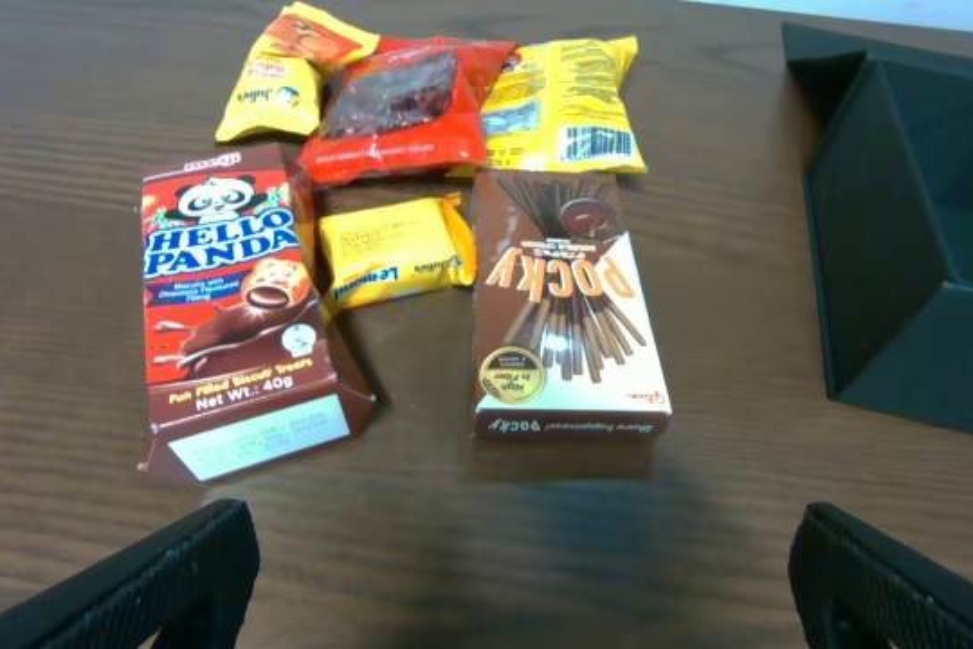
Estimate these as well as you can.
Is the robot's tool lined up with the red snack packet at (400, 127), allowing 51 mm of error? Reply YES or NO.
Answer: NO
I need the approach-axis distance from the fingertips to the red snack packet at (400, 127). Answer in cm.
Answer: approximately 25.2 cm
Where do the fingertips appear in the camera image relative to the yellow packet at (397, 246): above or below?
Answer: below
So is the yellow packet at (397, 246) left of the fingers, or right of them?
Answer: left
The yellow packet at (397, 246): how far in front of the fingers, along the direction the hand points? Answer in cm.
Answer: approximately 18.3 cm
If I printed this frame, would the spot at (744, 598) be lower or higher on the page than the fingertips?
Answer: lower
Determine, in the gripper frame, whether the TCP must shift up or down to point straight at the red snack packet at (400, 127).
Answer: up
